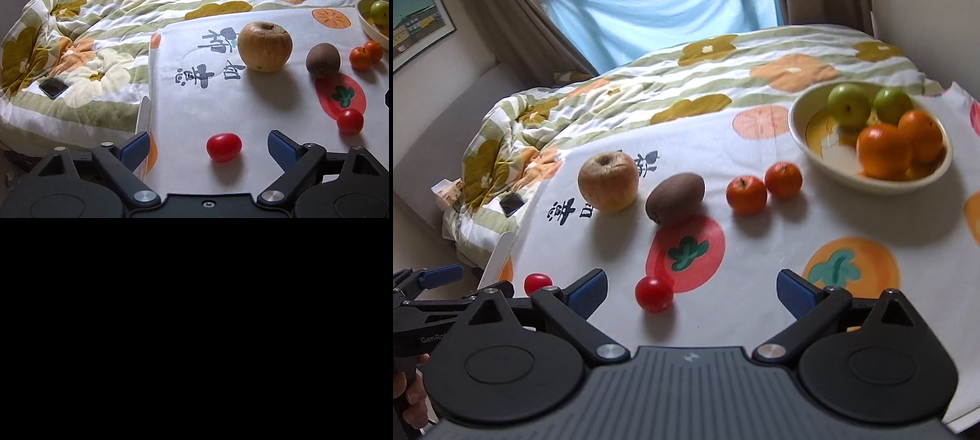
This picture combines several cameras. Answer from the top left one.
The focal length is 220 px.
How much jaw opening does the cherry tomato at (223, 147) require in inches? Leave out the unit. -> 1.4
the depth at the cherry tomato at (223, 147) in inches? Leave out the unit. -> 8.1
